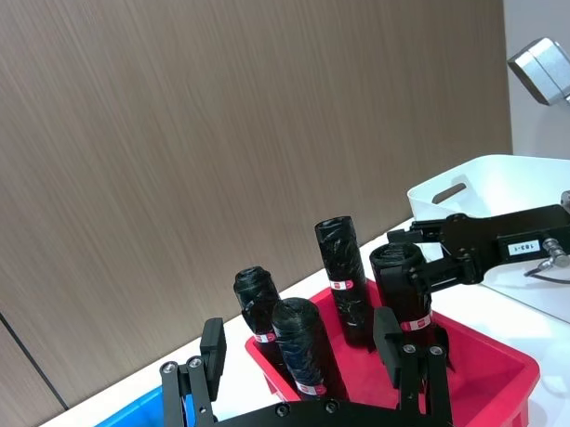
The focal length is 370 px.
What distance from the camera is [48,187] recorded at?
0.456 metres

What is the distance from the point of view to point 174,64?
0.492 meters

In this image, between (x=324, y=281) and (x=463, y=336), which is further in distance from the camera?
(x=324, y=281)

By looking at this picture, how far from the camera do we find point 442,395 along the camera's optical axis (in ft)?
0.472

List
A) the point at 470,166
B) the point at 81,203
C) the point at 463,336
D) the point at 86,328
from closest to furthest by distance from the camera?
the point at 463,336, the point at 81,203, the point at 86,328, the point at 470,166

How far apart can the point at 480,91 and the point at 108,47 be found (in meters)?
0.709

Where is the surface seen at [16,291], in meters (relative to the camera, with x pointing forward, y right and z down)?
(0.462, -0.341, 0.100)

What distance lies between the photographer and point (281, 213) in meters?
0.614

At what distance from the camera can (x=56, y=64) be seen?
0.432 meters

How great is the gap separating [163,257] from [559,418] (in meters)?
0.487

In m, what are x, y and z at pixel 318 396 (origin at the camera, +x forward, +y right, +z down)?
(0.314, 0.029, 0.156)

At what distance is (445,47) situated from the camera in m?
0.699

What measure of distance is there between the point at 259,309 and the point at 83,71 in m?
0.362

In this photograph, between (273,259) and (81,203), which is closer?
(81,203)

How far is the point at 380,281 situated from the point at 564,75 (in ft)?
0.701

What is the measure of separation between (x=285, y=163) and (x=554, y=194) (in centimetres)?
41.3

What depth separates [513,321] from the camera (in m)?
0.439

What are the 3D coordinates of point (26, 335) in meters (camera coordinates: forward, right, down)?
(0.477, -0.337, 0.160)

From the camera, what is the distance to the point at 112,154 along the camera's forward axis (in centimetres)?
48.1

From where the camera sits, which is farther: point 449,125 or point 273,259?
point 449,125

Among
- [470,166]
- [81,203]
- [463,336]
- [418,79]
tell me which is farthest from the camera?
[418,79]

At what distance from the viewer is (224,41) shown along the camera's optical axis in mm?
514

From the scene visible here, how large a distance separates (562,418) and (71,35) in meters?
0.651
